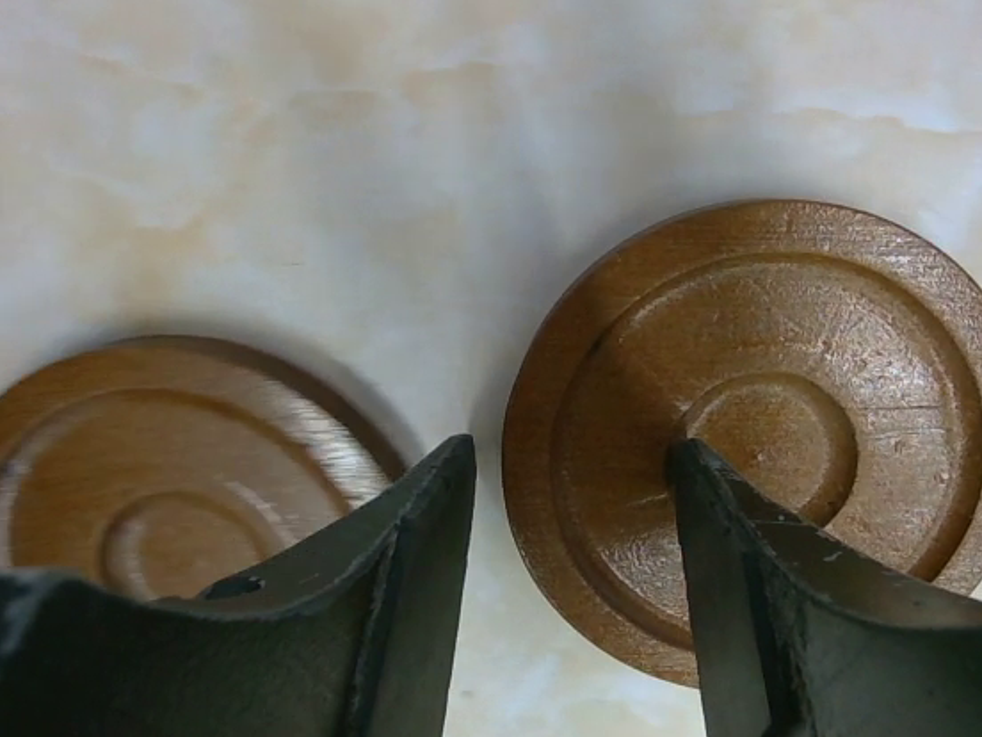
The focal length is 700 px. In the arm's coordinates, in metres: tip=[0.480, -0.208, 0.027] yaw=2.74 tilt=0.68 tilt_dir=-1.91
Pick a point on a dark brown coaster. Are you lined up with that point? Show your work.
Dark brown coaster: at (829, 367)
Where the gripper would land if it went straight down: (576, 455)
Offset right in the image ≈ 0.052 m
Offset up in the image ≈ 0.020 m
Image right, in the arm's axes = (cos(yaw), sin(yaw)) = (cos(2.74), sin(2.74)) = (-0.920, 0.391)
Image up, in the arm's axes = (-sin(yaw), cos(yaw)) = (-0.391, -0.920)
Move = offset right × image right + offset up × image up = 0.052 × (-0.920, 0.391) + 0.020 × (-0.391, -0.920) = (-0.056, 0.002) m
Goal = tip + move = (0.480, -0.208) + (-0.056, 0.002) = (0.424, -0.206) m
Length of the move = √((-0.056)² + 0.002²) = 0.056 m
Lined up (within 0.02 m)? 0.056 ≥ 0.02, so no
